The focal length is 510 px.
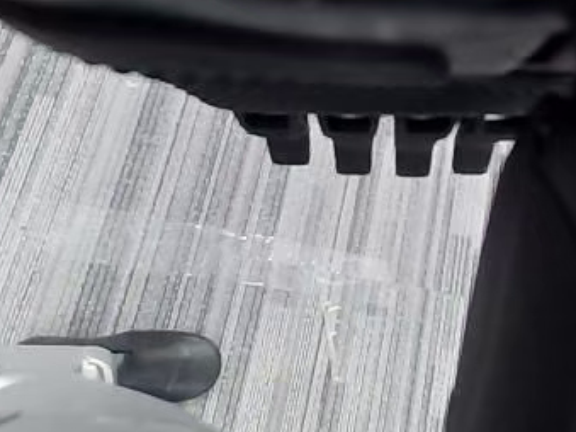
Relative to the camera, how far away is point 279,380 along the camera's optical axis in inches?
24.04

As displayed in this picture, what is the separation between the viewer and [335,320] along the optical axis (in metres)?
0.620

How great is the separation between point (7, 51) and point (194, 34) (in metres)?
0.674

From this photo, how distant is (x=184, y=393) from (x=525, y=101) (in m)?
0.570

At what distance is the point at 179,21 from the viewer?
5.6 centimetres

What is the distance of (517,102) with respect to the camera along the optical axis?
60mm

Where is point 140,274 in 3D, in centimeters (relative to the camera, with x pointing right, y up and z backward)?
(-16.0, -6.5, -61.8)

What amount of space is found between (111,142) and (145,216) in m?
0.094

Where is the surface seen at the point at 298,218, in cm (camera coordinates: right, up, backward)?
(1.4, -0.3, -62.6)

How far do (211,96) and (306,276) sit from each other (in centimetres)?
55.4

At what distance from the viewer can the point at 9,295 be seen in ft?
2.017

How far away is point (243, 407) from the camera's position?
607mm

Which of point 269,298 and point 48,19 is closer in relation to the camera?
point 48,19

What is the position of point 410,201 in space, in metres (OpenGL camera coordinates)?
(0.157, 0.018, -0.637)

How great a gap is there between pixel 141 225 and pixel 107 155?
0.289 feet

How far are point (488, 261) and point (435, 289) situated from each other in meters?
0.601

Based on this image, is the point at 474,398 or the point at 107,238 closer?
the point at 474,398

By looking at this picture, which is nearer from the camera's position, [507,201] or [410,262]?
[507,201]

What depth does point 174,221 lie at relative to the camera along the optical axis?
0.622 m

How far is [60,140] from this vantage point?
628mm

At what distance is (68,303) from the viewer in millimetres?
615
